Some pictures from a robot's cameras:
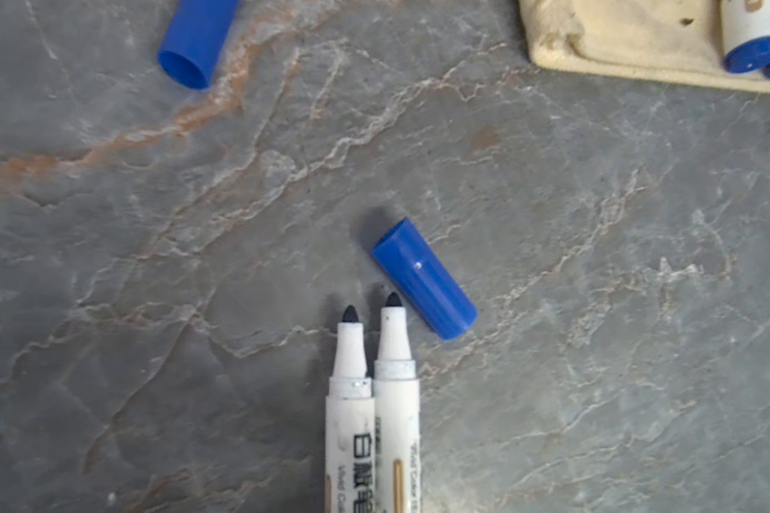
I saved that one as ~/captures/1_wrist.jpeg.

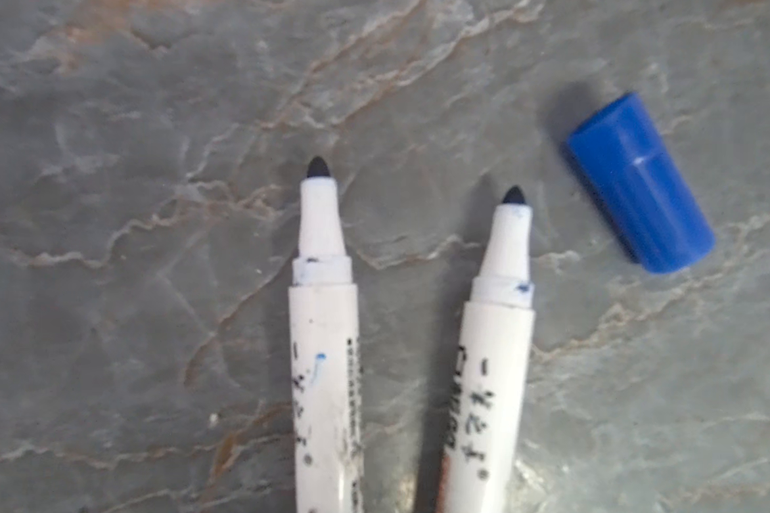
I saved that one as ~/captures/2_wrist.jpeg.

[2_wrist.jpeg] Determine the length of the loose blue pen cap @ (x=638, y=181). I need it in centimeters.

3.5 cm

